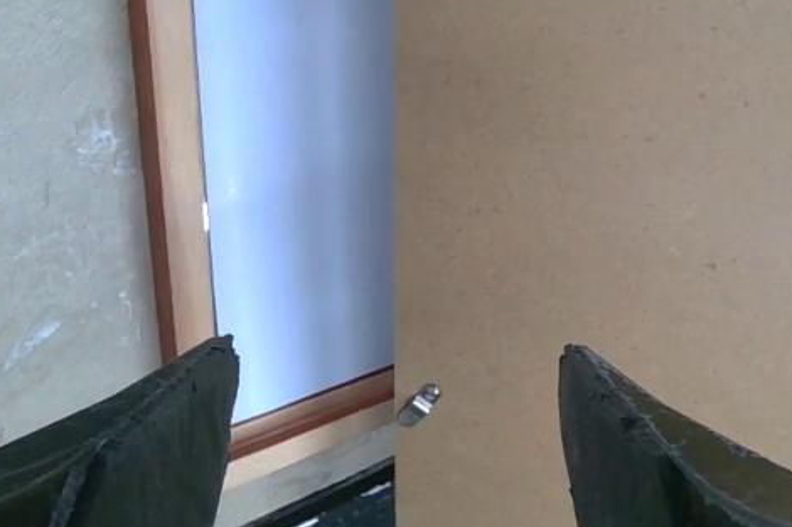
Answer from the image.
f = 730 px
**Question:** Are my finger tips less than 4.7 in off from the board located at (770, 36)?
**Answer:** no

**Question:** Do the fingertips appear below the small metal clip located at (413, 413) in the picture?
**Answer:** no

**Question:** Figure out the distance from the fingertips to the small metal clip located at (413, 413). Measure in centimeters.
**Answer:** 13.8 cm

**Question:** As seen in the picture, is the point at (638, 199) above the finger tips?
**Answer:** yes

